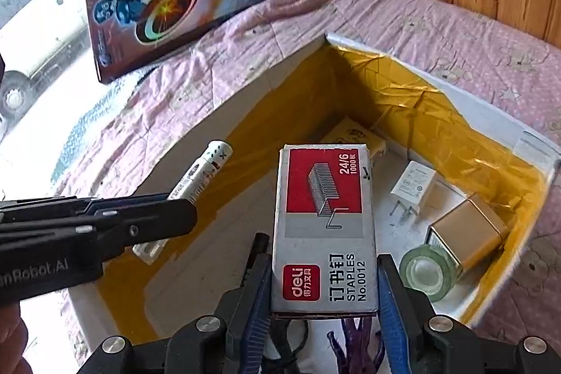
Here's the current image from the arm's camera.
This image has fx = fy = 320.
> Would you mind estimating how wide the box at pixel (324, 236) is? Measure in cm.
3.7
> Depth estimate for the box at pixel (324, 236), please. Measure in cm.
11.6
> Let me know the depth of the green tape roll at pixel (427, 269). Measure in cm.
24.1
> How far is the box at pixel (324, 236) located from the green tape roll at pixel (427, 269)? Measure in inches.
6.2
